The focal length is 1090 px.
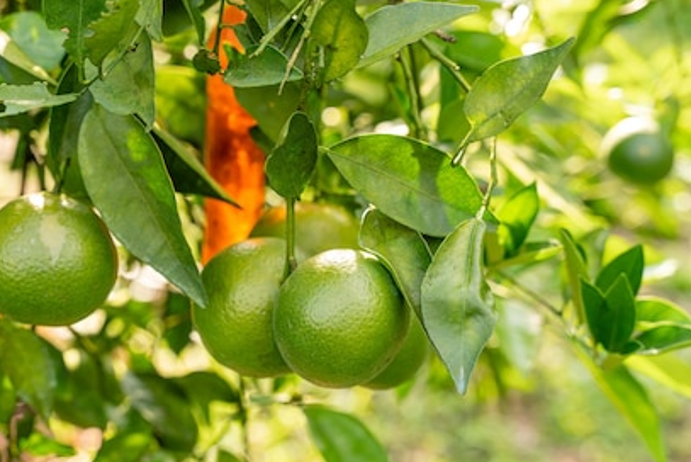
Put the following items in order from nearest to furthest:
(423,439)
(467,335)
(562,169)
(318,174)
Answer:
(467,335) → (318,174) → (562,169) → (423,439)

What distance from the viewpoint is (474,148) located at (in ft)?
2.93

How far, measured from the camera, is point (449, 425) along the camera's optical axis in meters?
2.19

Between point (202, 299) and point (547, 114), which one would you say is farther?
point (547, 114)

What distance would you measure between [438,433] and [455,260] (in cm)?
171

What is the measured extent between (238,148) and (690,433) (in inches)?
69.5

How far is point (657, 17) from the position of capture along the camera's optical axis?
3.91m

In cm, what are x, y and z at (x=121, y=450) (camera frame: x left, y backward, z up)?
(16, -80, -16)

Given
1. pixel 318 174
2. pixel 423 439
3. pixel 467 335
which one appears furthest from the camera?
pixel 423 439

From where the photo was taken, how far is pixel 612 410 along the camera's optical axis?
229 cm

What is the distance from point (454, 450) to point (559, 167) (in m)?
1.22

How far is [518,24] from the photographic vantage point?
96cm

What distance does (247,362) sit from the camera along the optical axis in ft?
1.92

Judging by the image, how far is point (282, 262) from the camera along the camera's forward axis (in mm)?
591

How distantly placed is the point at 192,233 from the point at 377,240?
0.52 metres

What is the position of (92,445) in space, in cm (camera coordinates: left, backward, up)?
(41, -176, -35)

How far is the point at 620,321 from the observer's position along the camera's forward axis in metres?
0.65

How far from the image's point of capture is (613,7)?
36.1 inches

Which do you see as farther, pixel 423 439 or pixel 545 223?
pixel 423 439

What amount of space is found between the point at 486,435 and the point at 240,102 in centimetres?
167

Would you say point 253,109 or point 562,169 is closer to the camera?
point 253,109

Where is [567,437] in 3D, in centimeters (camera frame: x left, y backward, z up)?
(-44, -221, -41)

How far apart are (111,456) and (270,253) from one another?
280mm
